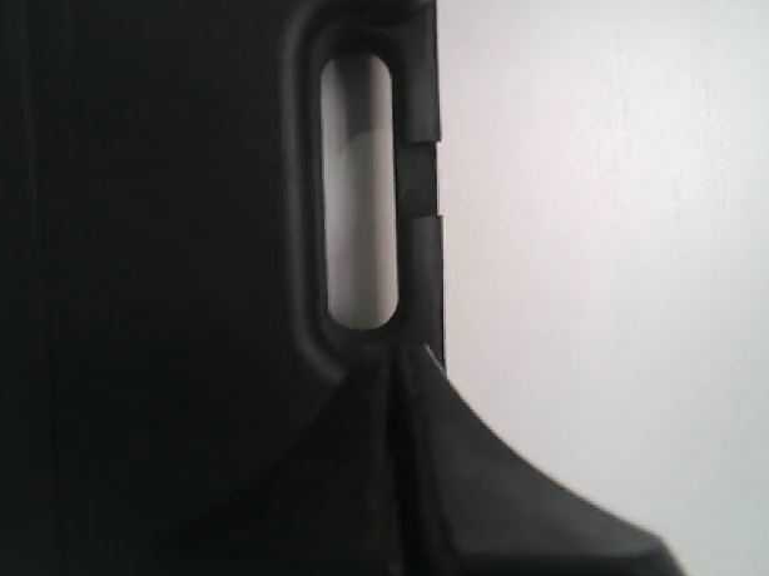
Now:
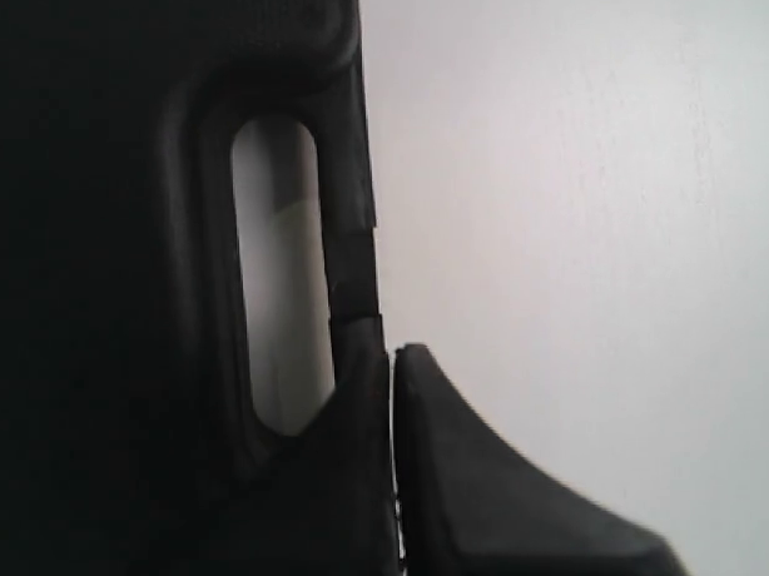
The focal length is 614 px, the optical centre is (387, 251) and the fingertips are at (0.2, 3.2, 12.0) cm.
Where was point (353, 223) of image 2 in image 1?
[423, 133]
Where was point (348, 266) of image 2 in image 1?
[416, 174]
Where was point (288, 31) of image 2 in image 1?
out of view
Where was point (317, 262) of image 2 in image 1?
[385, 183]
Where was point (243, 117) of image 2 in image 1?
[334, 50]
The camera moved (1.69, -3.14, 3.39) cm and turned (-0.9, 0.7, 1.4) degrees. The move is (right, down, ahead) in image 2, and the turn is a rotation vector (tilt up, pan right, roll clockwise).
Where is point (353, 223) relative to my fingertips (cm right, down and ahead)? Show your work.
Match in image 1: (423, 133)
Lens distortion: small
With the camera's turn undone = (423, 133) rotated by (0.9, -0.7, -1.4) degrees = (413, 122)
Disparity in y = 122 − 223 = -101 px
Pixels from centre = 122 − 251 = -129 px
Depth = (focal length × move down − pixels from centre × move ahead) / disparity = (614 × (-3.14) − (-129) × 3.39) / (-101) = (-1927.96 − (-437.31)) / (-101) = -1490.65 / (-101) = 14.8 cm
Right of the camera = (x − centre x) × depth / focal length = (353 − 387) × 14.8 / 614 = -0.8 cm
Down from the camera = (y − centre y) × depth / focal length = (223 − 251) × 14.8 / 614 = -0.7 cm
From the fingertips = (right, down, depth) − fingertips = (-0.8, -0.7, 14.8) − (0.2, 3.2, 12.0) = (-1.0, -3.9, 2.8) cm
If I closed now, would that point be between the fingertips? no
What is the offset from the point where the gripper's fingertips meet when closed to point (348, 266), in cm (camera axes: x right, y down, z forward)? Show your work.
Match in image 1: (416, 174)
Lens distortion: small
With the camera's turn undone = (416, 174) rotated by (0.9, -0.7, -1.4) degrees = (407, 164)
Disparity in y = 164 − 266 = -102 px
Pixels from centre = 164 − 251 = -87 px
Depth = (focal length × move down − pixels from centre × move ahead) / disparity = (614 × (-3.14) − (-87) × 3.39) / (-102) = (-1927.96 − (-294.93)) / (-102) = -1633.03 / (-102) = 16.0 cm
Right of the camera = (x − centre x) × depth / focal length = (348 − 387) × 16.0 / 614 = -1.0 cm
Down from the camera = (y − centre y) × depth / focal length = (266 − 251) × 16.0 / 614 = 0.4 cm
From the fingertips = (right, down, depth) − fingertips = (-1.0, 0.4, 16.0) − (0.2, 3.2, 12.0) = (-1.2, -2.8, 4.0) cm
If I closed now, would that point be between the fingertips? no
